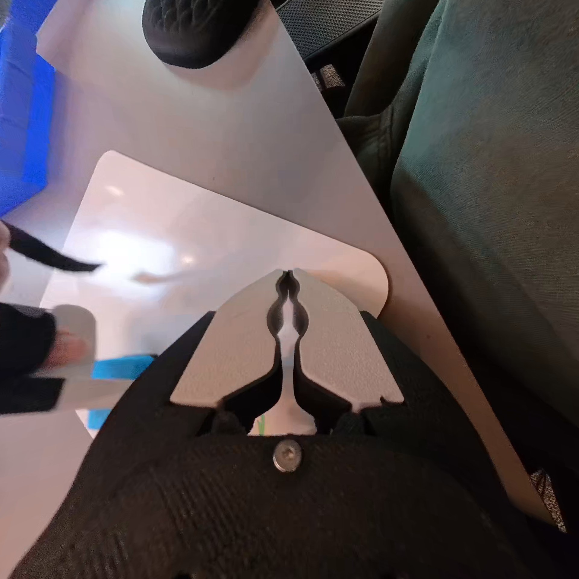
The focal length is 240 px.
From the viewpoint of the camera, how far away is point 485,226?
3.80 inches

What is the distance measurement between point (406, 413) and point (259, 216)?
0.141 metres

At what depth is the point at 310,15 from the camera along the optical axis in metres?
0.262

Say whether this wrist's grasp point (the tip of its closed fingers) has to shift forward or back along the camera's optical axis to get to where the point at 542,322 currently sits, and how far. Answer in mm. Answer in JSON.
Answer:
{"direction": "back", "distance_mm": 58}

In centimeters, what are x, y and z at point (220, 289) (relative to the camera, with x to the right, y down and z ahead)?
(-4.9, 0.0, 17.1)

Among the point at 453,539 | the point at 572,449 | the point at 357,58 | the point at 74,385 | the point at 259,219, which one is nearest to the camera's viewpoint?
the point at 453,539

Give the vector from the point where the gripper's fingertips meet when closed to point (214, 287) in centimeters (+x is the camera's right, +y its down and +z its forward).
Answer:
(-5.3, 0.8, 3.0)

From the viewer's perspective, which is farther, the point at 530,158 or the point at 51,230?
the point at 51,230

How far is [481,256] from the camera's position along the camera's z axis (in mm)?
100

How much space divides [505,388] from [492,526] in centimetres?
8.4

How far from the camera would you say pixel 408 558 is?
0.125 ft

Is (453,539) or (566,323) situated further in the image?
(566,323)

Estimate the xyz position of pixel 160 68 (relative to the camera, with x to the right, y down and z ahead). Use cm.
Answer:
(-12.4, -21.4, 23.5)

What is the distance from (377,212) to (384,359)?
0.289 feet

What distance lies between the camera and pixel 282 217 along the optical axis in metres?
0.158

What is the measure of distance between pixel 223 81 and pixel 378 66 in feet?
0.397

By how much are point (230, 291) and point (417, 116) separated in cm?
14.4

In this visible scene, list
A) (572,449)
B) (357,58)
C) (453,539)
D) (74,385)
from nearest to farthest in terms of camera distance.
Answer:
1. (453,539)
2. (572,449)
3. (74,385)
4. (357,58)

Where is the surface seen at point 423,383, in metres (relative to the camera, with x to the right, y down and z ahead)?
(0.038, 0.027, 0.069)

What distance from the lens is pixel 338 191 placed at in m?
0.145

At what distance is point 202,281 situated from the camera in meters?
0.179

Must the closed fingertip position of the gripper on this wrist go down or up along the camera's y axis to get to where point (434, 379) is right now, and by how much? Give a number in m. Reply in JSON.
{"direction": "down", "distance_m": 0.035}

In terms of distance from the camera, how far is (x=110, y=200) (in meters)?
0.242

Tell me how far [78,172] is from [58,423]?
0.267 m

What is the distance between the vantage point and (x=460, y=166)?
0.101 meters

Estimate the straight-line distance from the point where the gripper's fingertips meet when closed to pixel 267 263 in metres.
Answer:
0.021
